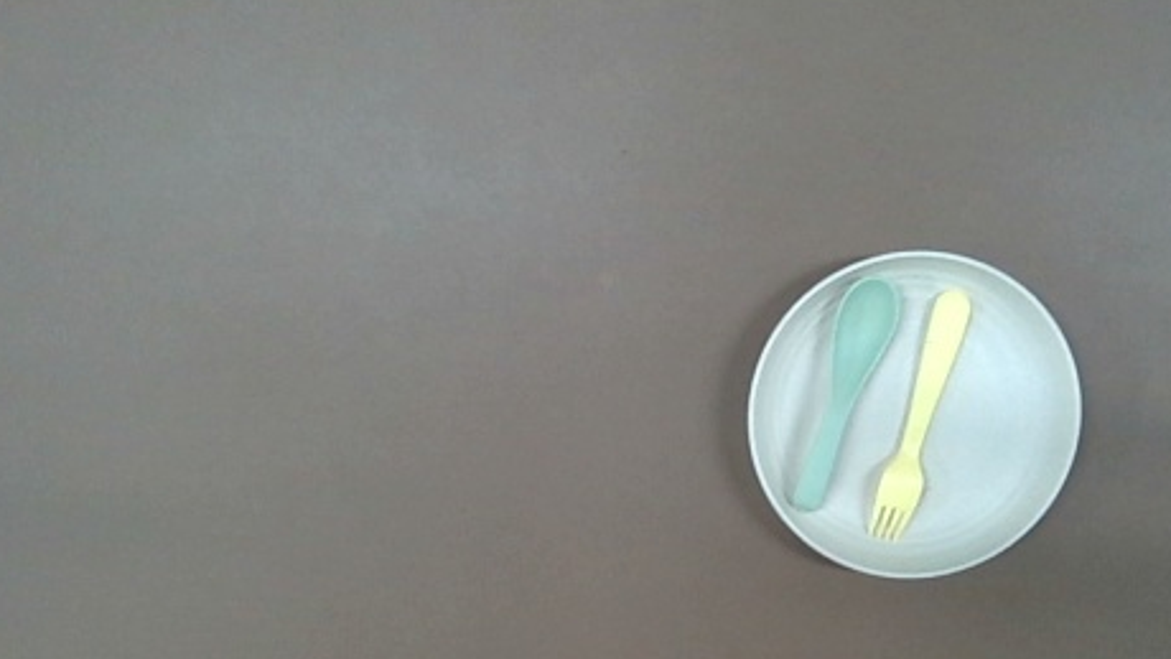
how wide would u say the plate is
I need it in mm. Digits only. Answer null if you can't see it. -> 206
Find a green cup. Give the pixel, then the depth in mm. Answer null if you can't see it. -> null
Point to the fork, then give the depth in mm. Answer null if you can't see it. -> (917,416), 612 millimeters
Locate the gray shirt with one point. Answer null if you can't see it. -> null
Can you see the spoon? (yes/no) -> yes
